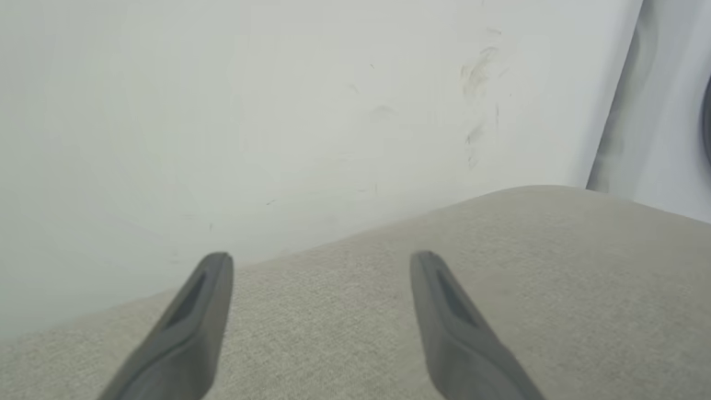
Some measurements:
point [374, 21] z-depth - 21 in
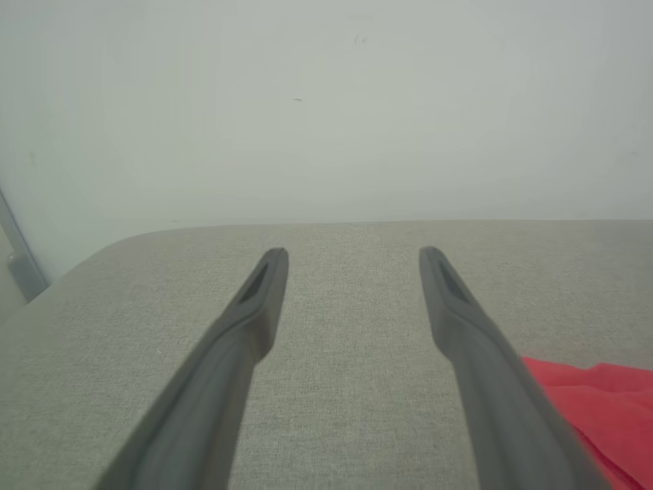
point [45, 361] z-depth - 12 in
